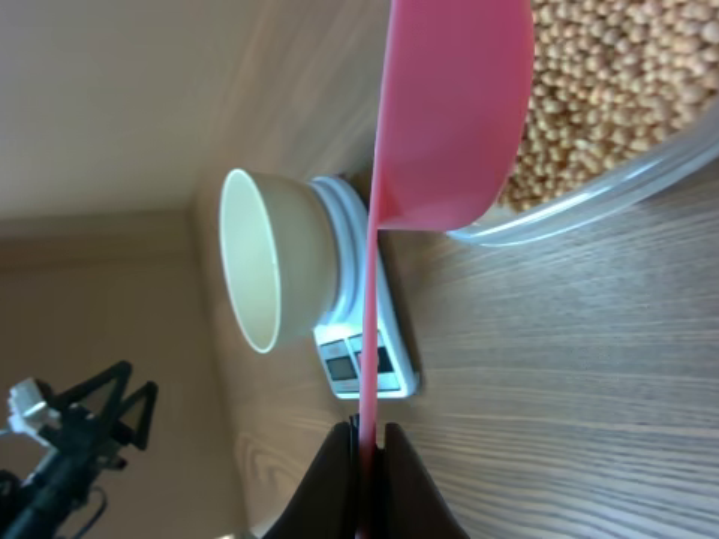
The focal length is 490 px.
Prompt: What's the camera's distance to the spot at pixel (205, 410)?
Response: 1.148 meters

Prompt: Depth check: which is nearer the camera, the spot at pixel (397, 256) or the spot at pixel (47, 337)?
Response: the spot at pixel (397, 256)

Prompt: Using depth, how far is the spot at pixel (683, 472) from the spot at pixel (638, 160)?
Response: 0.164 meters

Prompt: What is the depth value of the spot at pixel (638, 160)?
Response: 0.151 meters

